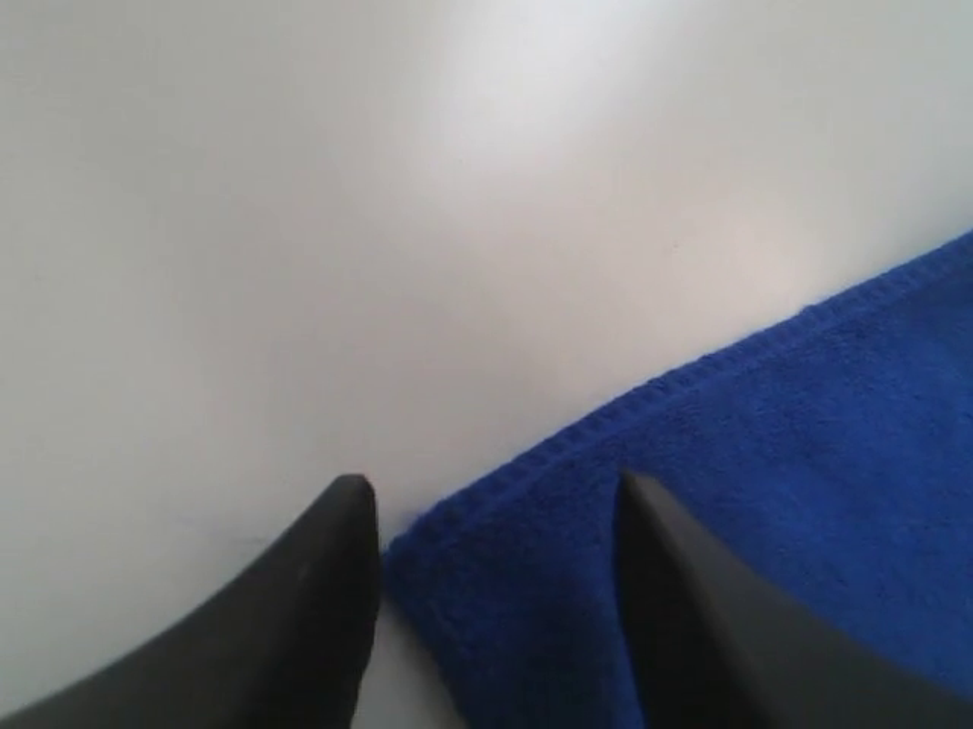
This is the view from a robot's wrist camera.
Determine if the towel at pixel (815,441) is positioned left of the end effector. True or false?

false

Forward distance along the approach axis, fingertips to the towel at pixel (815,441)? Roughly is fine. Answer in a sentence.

For the fingertips to be even with the towel at pixel (815,441), the arm must advance 0.04 m.

